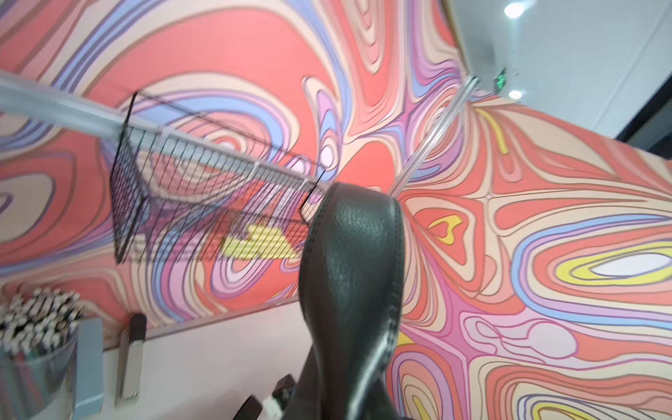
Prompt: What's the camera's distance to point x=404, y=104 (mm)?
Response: approx. 690mm

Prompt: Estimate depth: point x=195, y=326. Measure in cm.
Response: approx. 62.7cm

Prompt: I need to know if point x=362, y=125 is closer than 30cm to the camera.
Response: no

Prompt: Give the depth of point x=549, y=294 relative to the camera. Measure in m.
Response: approx. 0.609m

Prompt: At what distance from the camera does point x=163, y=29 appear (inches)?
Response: approx. 12.1in

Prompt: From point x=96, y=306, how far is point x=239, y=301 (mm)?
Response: approx. 333mm

